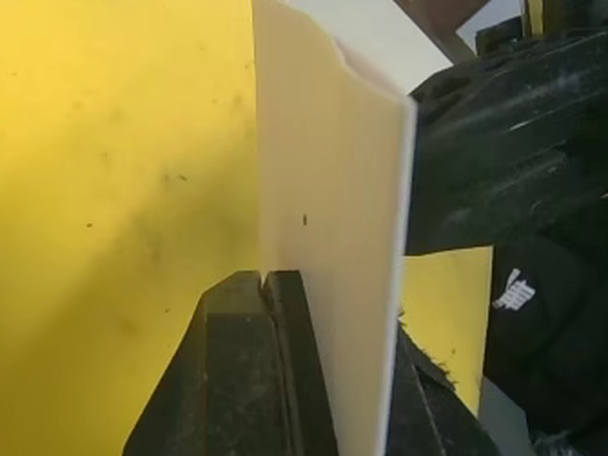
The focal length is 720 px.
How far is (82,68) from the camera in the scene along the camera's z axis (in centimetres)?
23.4

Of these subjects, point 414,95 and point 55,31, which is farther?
point 55,31

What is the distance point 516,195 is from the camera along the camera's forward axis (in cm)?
12.9

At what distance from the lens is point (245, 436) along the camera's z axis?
62 millimetres

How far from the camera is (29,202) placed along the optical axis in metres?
0.183

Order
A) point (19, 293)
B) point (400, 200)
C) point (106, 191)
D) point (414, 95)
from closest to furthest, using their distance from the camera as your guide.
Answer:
point (400, 200)
point (414, 95)
point (19, 293)
point (106, 191)

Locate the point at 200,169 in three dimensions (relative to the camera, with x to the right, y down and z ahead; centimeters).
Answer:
(-3.6, -2.0, 24.8)

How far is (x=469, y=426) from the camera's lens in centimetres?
7.1

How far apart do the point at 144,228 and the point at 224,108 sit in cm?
9.0

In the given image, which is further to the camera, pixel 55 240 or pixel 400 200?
pixel 55 240

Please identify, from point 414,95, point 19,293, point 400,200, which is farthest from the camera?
point 19,293

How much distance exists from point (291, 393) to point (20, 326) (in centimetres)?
11.3

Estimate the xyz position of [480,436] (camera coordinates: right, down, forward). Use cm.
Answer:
(1.7, 2.0, 7.0)

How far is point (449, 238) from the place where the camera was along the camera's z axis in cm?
12.3

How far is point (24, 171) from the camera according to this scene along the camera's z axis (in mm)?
188

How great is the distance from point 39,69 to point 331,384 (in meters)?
0.185

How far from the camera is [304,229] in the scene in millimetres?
80

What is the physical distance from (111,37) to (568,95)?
176 mm

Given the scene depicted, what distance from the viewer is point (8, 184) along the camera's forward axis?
181mm

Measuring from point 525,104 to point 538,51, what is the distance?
0.016 meters

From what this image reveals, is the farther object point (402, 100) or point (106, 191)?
point (106, 191)

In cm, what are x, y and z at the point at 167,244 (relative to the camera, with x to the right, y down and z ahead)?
(-4.1, 0.5, 21.3)
